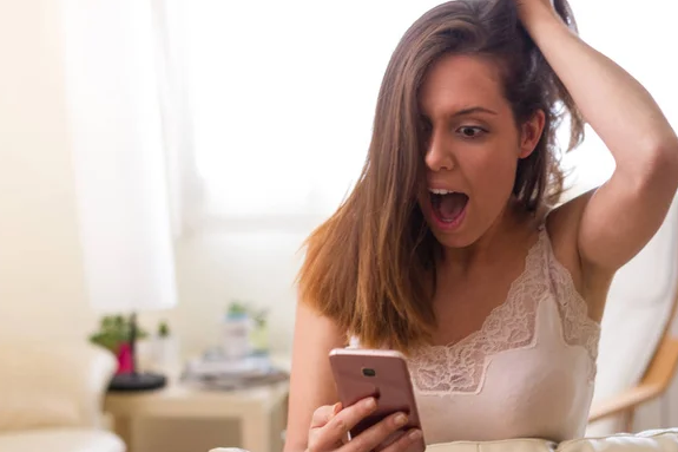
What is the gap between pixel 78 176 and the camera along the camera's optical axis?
2.84 m

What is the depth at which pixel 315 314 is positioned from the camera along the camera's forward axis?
4.22ft

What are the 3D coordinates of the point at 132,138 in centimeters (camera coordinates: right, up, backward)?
(-56, 23, -257)

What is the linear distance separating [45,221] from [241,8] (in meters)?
0.91

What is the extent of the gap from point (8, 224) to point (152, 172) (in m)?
0.67

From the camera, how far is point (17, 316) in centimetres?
300

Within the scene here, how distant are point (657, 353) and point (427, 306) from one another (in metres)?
1.13

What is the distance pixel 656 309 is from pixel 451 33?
1.26 metres

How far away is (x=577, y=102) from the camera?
3.89 ft

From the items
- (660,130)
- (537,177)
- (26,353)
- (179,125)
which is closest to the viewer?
(660,130)

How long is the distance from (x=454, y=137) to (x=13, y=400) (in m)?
1.65

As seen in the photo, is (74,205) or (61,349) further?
(74,205)

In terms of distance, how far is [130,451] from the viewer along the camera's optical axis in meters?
2.73

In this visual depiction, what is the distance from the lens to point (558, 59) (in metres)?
1.19

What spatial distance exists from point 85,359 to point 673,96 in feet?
5.68

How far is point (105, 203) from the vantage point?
8.51ft

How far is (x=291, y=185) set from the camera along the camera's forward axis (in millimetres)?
2931

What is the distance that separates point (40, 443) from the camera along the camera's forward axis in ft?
7.40

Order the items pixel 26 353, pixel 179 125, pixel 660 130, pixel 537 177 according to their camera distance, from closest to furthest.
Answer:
pixel 660 130, pixel 537 177, pixel 26 353, pixel 179 125

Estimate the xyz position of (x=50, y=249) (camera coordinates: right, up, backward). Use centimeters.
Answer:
(-91, -7, -302)

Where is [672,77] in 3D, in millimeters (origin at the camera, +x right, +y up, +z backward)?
(911, 405, -2605)

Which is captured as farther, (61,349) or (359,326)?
(61,349)

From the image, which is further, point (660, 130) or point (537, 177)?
point (537, 177)
